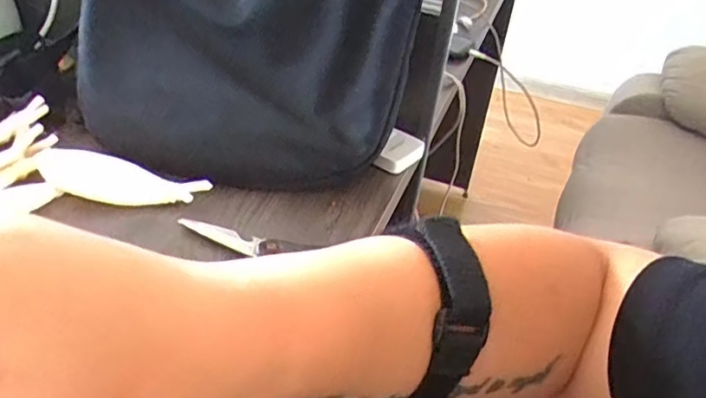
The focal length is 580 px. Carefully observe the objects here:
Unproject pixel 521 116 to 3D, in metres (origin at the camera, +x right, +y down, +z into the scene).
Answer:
(0.585, -0.285, 2.007)

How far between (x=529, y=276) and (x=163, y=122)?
378 millimetres

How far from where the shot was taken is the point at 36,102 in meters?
0.538

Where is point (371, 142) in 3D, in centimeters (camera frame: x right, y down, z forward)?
(1.6, -4.9, 50.3)

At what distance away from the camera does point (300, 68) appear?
54.1cm

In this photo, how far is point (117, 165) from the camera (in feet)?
1.662

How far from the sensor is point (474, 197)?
204.6 centimetres

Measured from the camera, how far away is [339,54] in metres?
0.524

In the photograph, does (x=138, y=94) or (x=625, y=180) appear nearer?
(x=138, y=94)

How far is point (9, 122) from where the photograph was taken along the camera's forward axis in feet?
1.733

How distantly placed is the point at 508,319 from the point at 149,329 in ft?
0.529

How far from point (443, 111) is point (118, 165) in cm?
46.1

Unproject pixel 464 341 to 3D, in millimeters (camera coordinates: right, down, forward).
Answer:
(45, 57, 233)

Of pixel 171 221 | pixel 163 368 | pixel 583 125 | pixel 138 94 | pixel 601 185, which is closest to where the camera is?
pixel 163 368

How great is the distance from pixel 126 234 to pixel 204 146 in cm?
10.3

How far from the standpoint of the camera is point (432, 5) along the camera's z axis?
0.572m

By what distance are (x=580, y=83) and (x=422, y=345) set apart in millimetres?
2429

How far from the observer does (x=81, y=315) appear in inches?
5.36

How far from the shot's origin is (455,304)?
8.94 inches

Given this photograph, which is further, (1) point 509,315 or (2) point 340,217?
(2) point 340,217

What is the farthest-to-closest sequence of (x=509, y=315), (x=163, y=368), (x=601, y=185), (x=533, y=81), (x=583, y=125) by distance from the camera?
1. (x=583, y=125)
2. (x=533, y=81)
3. (x=601, y=185)
4. (x=509, y=315)
5. (x=163, y=368)

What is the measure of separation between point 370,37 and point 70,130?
1.021 ft

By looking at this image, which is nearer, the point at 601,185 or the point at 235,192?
the point at 235,192
